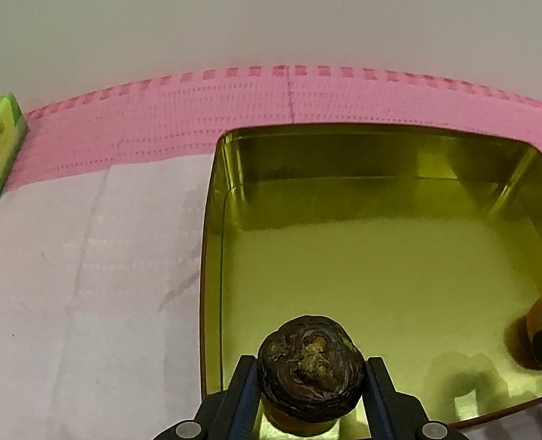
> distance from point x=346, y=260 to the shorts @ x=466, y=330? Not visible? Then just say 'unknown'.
unknown
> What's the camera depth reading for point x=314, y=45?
Maybe 0.345m.
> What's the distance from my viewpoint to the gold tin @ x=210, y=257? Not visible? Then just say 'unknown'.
Somewhere near 0.152m.
